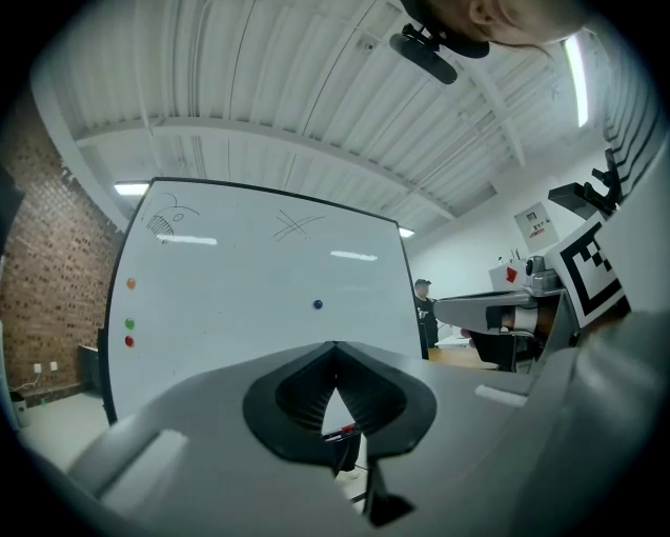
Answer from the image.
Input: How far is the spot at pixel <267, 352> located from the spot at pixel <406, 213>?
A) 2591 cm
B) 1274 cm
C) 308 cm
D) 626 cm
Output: C
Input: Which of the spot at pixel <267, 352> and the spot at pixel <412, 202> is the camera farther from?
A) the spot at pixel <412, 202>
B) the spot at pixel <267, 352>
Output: A
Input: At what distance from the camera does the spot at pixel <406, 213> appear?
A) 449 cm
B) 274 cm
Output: B
